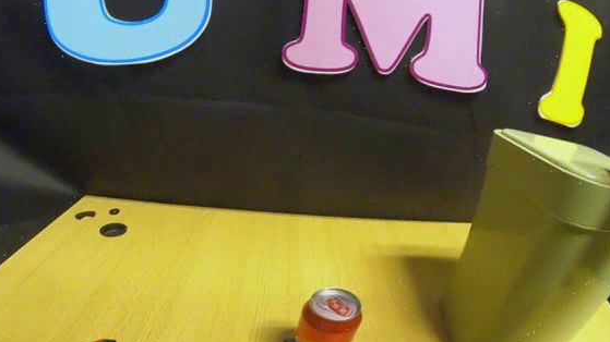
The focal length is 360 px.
A string stretched from the point at column 179, row 133 to the point at column 61, row 48 would measure 27.0 cm.
From where the picture was taken, the point at column 308, row 231 is about 63.6 cm away.
Of the point at column 179, row 133 and the point at column 167, row 34, the lower depth value goes to the point at column 167, row 34.
distance from the point at column 194, row 148 to the point at column 167, row 34 is roughly 22.9 cm
Going straight from the point at column 308, row 231 to the point at column 351, row 182 covers 12.9 cm.
